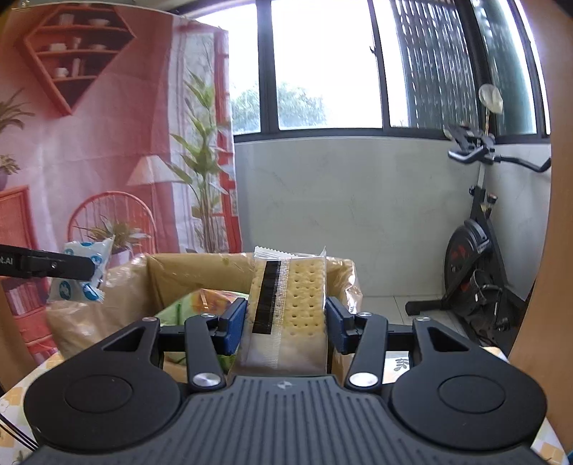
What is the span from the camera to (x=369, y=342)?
0.074 meters

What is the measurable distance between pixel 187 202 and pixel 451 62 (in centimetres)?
182.5

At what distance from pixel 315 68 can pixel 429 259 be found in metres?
1.368

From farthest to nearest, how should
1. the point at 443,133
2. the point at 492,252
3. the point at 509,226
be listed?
the point at 443,133 > the point at 509,226 > the point at 492,252

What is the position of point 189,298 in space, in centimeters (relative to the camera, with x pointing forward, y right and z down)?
(24.0, -9.1, 5.7)

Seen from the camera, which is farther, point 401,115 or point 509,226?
point 401,115

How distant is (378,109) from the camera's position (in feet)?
4.645

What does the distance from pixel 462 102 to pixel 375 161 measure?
79.0 centimetres

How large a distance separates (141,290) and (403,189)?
139.3 cm

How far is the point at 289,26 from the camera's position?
135.4 centimetres

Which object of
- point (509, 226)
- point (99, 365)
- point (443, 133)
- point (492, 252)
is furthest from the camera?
point (443, 133)

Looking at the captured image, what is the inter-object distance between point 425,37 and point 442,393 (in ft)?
6.543

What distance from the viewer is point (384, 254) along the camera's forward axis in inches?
58.68

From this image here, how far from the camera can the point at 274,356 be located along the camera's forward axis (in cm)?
10.3

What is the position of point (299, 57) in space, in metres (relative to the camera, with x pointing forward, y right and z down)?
(1.415, 0.093, -1.155)

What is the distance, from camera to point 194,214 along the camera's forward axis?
3.915 ft

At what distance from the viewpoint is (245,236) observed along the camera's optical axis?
64.09 inches

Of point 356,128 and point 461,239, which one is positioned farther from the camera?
point 356,128

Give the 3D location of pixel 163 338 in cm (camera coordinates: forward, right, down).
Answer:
(8.2, -4.3, 3.5)

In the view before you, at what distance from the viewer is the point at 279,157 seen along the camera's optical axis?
147.9 cm

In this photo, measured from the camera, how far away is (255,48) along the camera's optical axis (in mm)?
1435

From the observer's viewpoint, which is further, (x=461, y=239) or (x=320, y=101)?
(x=320, y=101)

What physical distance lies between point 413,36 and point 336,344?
6.380ft
